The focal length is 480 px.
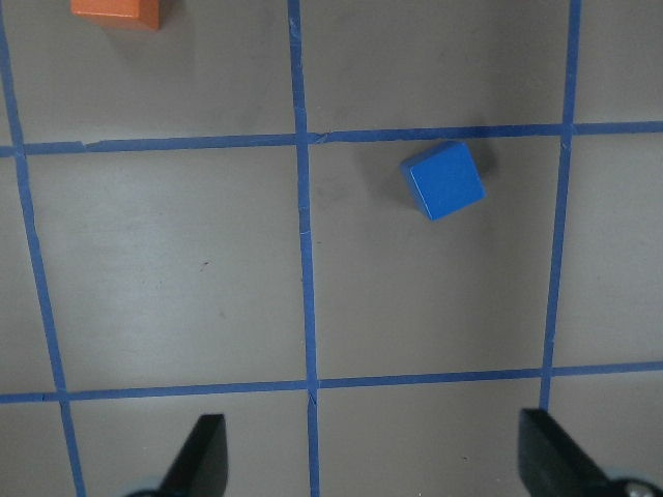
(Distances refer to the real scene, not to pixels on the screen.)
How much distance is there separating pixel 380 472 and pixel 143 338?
282 millimetres

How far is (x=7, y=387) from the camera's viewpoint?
47.1 cm

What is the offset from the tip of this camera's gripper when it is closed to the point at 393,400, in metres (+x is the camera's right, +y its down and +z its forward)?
(0.049, 0.097, 0.330)

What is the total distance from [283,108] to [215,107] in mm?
58

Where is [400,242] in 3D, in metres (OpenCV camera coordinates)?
(0.062, -0.005, 0.451)

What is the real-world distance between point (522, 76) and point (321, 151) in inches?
7.34

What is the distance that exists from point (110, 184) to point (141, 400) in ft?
0.70

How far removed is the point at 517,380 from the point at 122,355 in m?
0.39

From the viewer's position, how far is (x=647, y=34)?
1.359ft

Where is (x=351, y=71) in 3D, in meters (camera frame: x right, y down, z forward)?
(0.015, -0.151, 0.412)

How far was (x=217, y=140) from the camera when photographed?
0.42 m

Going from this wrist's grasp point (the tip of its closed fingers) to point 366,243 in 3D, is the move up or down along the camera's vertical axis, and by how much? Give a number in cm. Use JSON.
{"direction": "up", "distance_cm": 6.2}

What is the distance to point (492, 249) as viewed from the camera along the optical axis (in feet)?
1.50

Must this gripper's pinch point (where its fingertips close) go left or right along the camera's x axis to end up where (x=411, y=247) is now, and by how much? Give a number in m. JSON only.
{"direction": "right", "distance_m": 0.062}

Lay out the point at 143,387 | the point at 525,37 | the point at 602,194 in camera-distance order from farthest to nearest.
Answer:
the point at 143,387 → the point at 602,194 → the point at 525,37

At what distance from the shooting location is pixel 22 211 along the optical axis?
1.410 ft

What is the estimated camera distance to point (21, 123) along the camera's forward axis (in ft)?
1.35

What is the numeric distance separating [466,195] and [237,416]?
31.2 cm

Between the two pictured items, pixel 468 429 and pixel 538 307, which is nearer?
pixel 538 307

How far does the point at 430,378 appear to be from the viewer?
1.595 feet

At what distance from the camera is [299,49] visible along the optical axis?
0.41 metres

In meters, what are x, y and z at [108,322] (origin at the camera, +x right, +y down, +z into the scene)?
(-0.214, 0.070, 0.458)

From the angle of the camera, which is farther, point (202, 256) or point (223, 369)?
point (223, 369)

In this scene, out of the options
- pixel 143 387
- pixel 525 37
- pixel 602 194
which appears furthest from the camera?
pixel 143 387

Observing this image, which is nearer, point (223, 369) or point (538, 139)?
point (538, 139)

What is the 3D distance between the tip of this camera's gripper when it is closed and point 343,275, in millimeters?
298

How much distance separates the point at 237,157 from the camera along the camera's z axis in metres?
0.43
